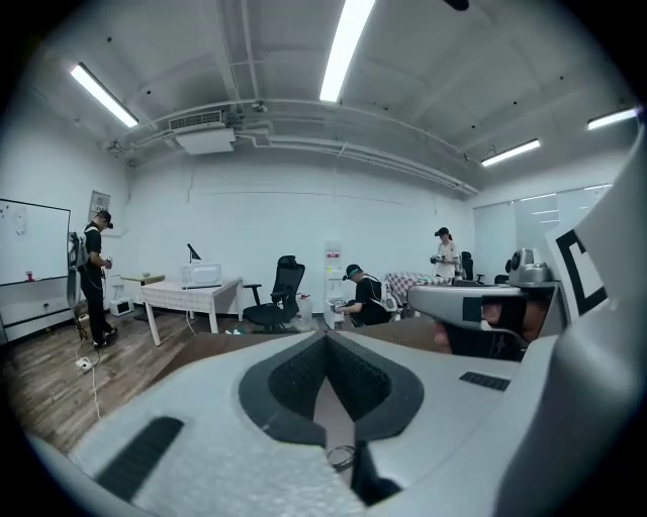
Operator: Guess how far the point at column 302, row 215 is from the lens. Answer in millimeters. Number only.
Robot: 2425
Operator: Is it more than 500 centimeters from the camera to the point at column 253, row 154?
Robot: no
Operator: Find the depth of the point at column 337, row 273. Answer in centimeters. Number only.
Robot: 230.7
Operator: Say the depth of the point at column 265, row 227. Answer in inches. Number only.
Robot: 90.8
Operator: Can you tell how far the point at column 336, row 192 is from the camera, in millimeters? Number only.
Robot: 2547
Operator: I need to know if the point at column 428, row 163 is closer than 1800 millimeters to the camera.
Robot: no
